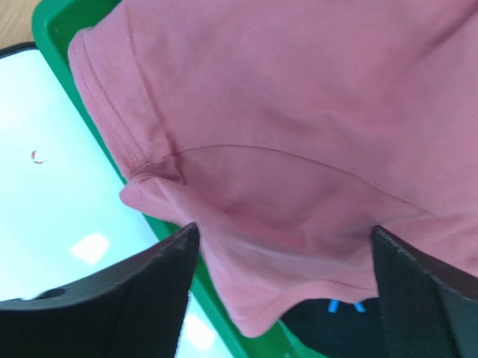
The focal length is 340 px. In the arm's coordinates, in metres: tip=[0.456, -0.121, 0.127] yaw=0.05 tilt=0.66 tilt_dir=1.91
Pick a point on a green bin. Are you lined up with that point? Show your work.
Green bin: pixel (274, 353)
Going straight down, the gripper lands at: (291, 222)
Gap right in the picture ≈ -0.027 m
Gap up in the picture ≈ -0.137 m
Picture right, in the arm's axes = (cos(yaw), sin(yaw)) = (cos(0.05), sin(0.05)) = (0.999, 0.050)
Picture up, in the arm's axes = (-sin(yaw), cos(yaw)) = (-0.050, 0.999)
Move = gap right × picture right + gap up × picture up = -0.027 × (0.999, 0.050) + (-0.137) × (-0.050, 0.999) = (-0.020, -0.138) m
Goal = tip + move = (0.456, -0.121) + (-0.020, -0.138) = (0.436, -0.259) m
Distance to move = √((-0.020)² + (-0.138)²) = 0.139 m
Lined up (within 0.02 m)? 0.139 ≥ 0.02, so no
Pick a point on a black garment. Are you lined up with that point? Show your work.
Black garment: pixel (343, 333)
Going straight down, the gripper lands at: (291, 222)
Gap right in the picture ≈ 0.026 m
Gap up in the picture ≈ -0.105 m
Picture right, in the arm's axes = (cos(yaw), sin(yaw)) = (cos(0.05), sin(0.05)) = (0.999, 0.050)
Picture up, in the arm's axes = (-sin(yaw), cos(yaw)) = (-0.050, 0.999)
Move = gap right × picture right + gap up × picture up = 0.026 × (0.999, 0.050) + (-0.105) × (-0.050, 0.999) = (0.031, -0.104) m
Goal = tip + move = (0.456, -0.121) + (0.031, -0.104) = (0.487, -0.225) m
Distance to move = √(0.031² + (-0.104)²) = 0.109 m
Lined up (within 0.02 m)? 0.109 ≥ 0.02, so no
